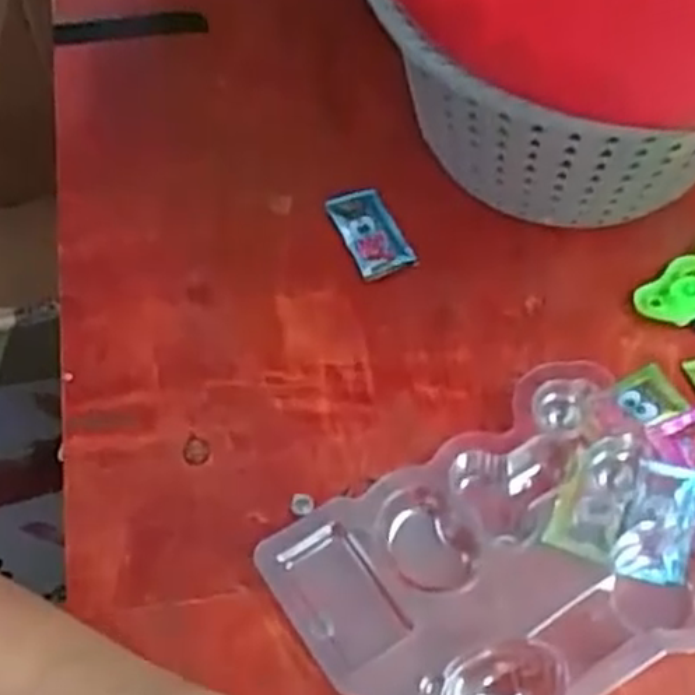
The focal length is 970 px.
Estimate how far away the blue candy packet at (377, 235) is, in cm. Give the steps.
Edge pixels: (348, 191), (392, 275)
Real span ≈ 4.9 cm
Span in pixels = √((392 − 348)² + (275 − 191)²) = 95 px
Depth = focal length × real span ÷ span in pixels = 970 × 4.9 ÷ 95 = 50.0 cm
